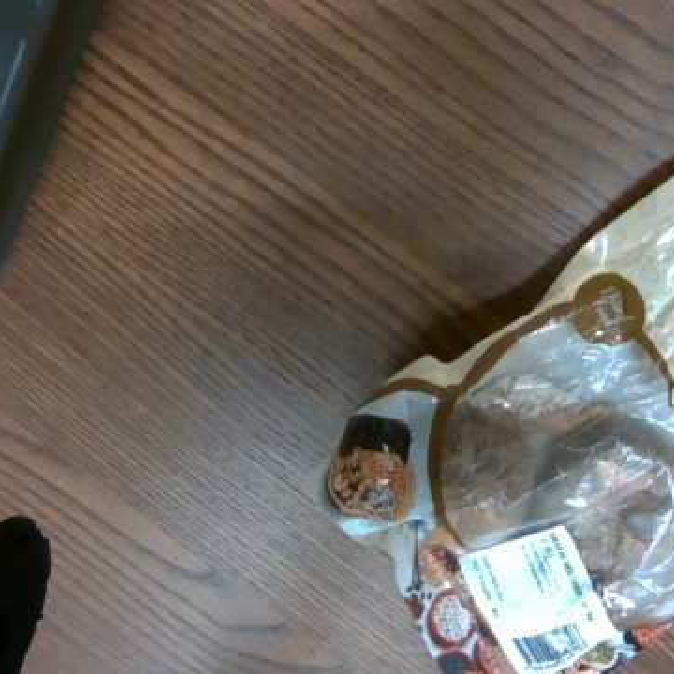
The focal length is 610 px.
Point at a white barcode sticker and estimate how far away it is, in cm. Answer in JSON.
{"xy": [538, 601], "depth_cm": 20.9}
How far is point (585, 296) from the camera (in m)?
0.197
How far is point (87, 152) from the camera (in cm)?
23.8
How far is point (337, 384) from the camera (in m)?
0.238
